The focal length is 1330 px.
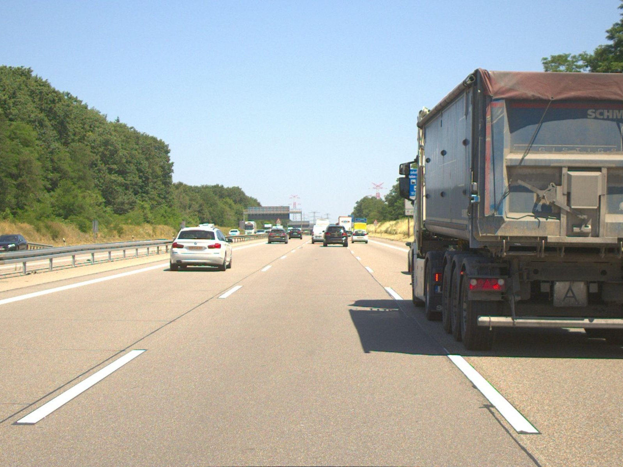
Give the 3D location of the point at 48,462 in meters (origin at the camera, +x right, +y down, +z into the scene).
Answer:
(-1.66, 1.44, 8.42)

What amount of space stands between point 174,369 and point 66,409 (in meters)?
3.07

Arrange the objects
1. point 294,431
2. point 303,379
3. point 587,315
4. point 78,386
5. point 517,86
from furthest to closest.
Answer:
1. point 587,315
2. point 517,86
3. point 303,379
4. point 78,386
5. point 294,431

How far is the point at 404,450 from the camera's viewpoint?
9.10 metres

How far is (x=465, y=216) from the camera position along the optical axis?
17.7m

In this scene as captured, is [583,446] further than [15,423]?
No

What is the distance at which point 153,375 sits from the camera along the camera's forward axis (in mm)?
13389

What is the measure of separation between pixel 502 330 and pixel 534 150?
195cm

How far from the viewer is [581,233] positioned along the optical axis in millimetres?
14193

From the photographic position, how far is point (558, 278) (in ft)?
49.0

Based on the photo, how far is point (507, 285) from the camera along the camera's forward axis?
1445 centimetres

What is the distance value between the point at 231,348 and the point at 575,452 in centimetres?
772

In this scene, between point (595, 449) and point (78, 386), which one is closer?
point (595, 449)

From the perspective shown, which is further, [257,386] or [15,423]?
[257,386]

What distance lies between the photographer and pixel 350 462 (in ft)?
28.2

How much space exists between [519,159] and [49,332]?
7451mm

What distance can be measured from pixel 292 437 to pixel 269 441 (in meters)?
0.19

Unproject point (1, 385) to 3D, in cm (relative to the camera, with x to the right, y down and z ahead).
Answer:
(-288, 140, 1239)

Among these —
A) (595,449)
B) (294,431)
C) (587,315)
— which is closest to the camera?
(595,449)

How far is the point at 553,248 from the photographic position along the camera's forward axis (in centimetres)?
1428

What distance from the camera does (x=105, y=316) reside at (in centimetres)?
2149

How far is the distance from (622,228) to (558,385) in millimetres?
2143

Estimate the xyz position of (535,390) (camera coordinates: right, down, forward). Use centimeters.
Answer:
(208, 145, 1240)
